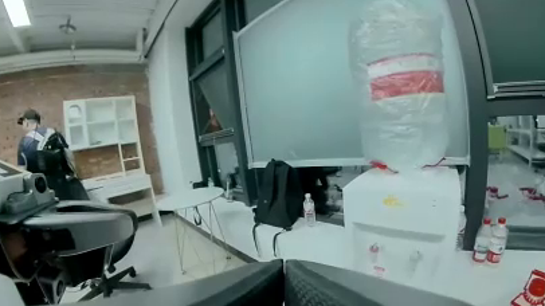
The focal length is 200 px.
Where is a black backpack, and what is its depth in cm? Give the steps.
Pixel: (278, 193)
Edge pixels: (257, 205), (301, 213)
Size in pixels = sqrt((301 - 257)^2 + (213 - 205)^2) = 45 px
Real size: about 37.1 cm
Depth = focal length * real size / size in pixels = 200 * 37.1 / 45 = 164.9 cm
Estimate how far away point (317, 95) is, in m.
1.391
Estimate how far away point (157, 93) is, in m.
2.956
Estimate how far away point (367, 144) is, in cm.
60.3
